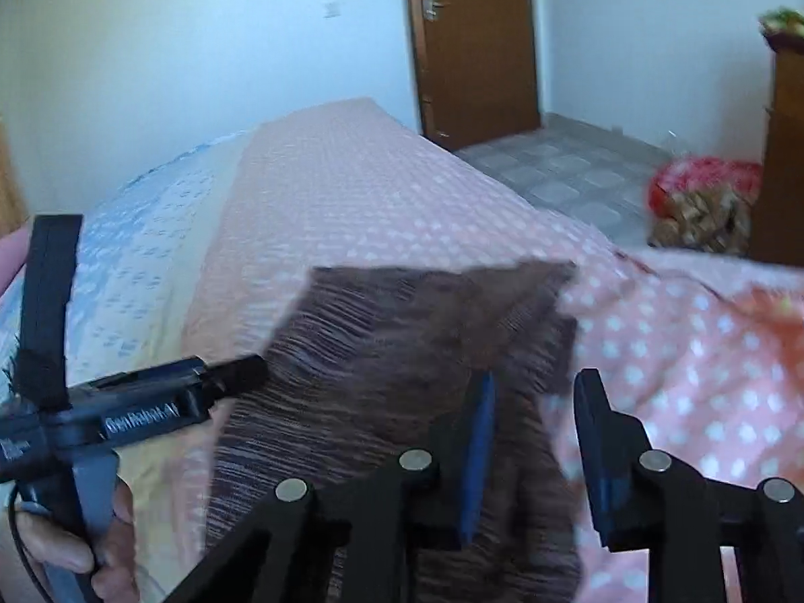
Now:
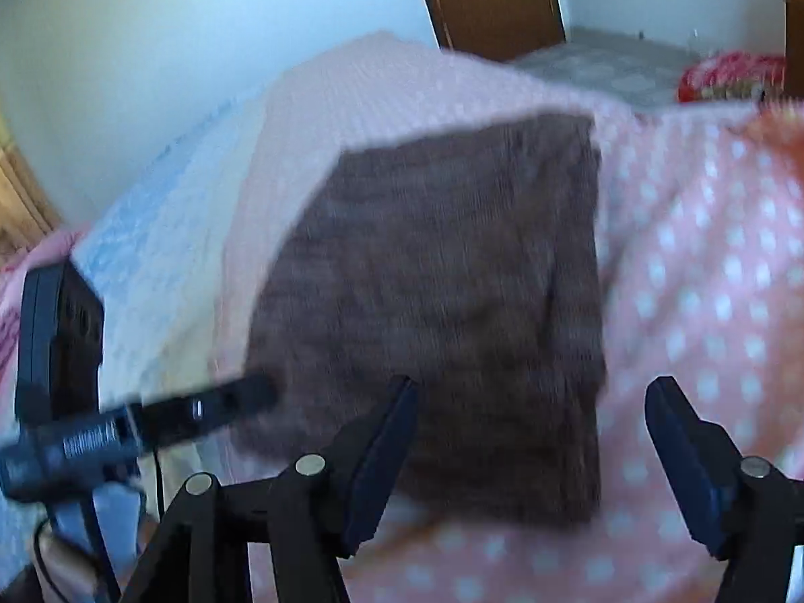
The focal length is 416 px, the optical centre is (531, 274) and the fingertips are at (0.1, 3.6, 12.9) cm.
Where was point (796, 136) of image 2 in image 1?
[787, 319]
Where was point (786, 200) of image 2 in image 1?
[769, 388]
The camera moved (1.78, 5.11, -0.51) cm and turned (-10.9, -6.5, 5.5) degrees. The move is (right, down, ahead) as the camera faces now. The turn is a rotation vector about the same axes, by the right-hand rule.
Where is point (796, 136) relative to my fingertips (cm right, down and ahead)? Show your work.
In image 1: (787, 319)
Lens distortion: too large to triangulate
Estimated depth ≈ 18.8 cm
Right of the camera ≈ 14.7 cm
Down from the camera ≈ -7.7 cm
From the fingertips = (right, down, depth) − fingertips = (14.7, -7.7, 18.8) − (0.1, 3.6, 12.9) = (14.6, -11.3, 5.9) cm
If I closed now, would that point be between the fingertips? no
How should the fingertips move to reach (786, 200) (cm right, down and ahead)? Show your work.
In image 1: (769, 388)
Lens distortion: too large to triangulate
Estimated depth ≈ 19.2 cm
Right of the camera ≈ 13.8 cm
Down from the camera ≈ -4.0 cm
From the fingertips = (right, down, depth) − fingertips = (13.8, -4.0, 19.2) − (0.1, 3.6, 12.9) = (13.7, -7.6, 6.3) cm
If I closed now, would that point be between the fingertips? no
